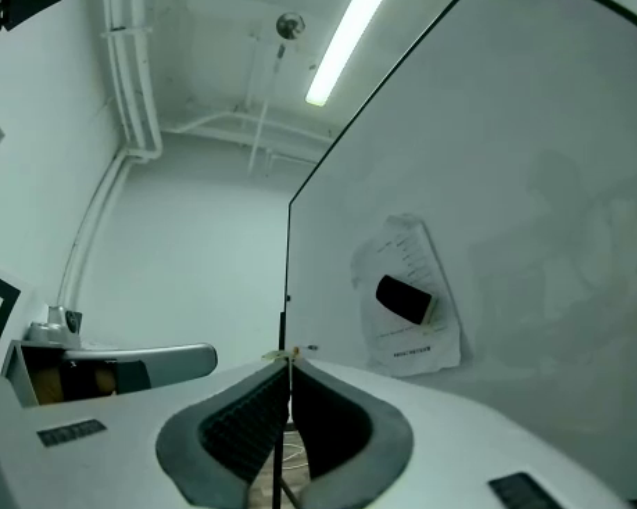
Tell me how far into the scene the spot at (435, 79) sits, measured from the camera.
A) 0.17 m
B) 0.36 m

B) 0.36 m

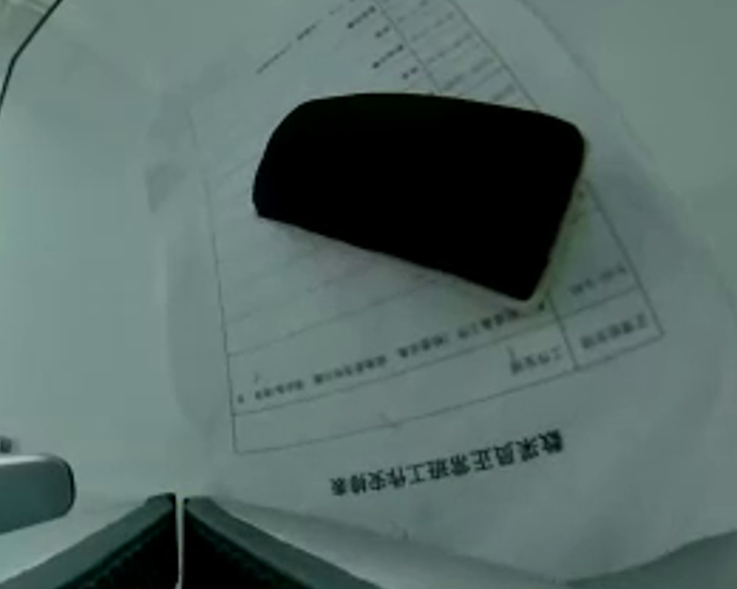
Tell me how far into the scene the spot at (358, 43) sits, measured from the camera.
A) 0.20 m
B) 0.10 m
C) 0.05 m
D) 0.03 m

A) 0.20 m

